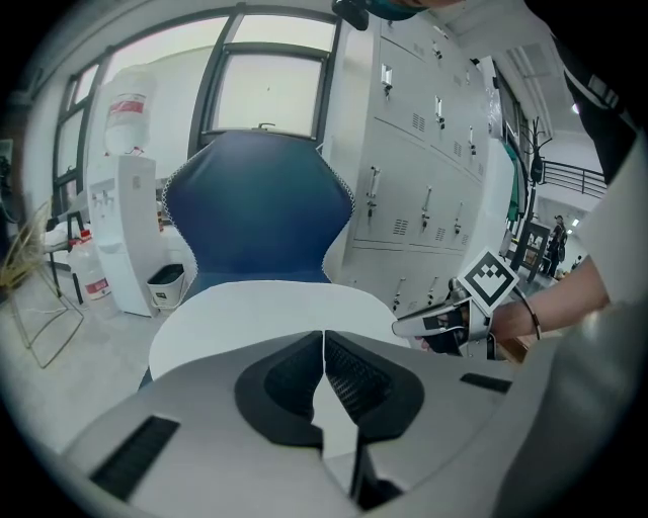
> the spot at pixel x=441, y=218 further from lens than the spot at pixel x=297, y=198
yep
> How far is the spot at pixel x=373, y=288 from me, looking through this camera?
roughly 699 mm
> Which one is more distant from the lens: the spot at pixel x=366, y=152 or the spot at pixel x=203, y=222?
the spot at pixel x=366, y=152
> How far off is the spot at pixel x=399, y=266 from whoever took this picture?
roughly 694 mm
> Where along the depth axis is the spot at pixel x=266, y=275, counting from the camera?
roughly 424 mm
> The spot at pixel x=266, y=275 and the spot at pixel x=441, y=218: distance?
roughly 843 mm
